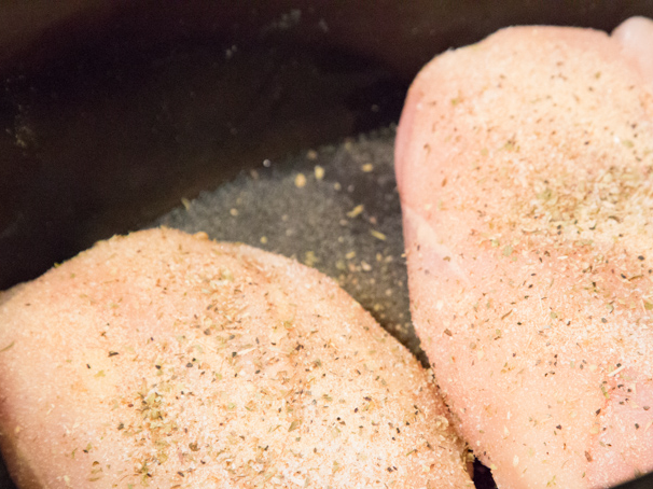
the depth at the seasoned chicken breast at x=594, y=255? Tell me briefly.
24.6 cm from the camera.
